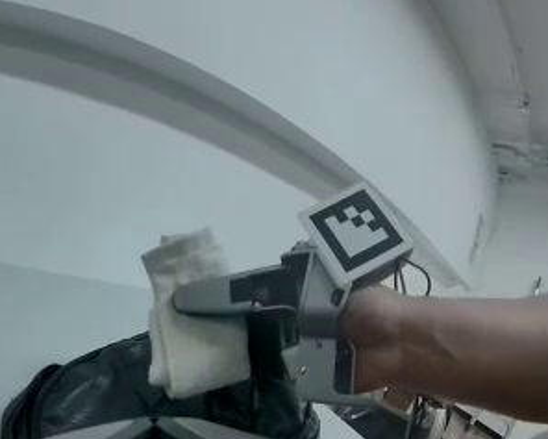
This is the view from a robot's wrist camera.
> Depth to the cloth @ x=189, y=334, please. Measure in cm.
22.5 cm
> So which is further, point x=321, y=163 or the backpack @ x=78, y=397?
point x=321, y=163
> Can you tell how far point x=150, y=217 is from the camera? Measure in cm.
90.4 cm
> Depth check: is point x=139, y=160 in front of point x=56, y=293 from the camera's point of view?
no
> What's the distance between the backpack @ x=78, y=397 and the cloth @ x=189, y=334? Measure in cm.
15.1 cm
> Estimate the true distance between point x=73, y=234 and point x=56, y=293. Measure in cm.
24.8 cm
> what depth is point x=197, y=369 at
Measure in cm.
21.0 cm
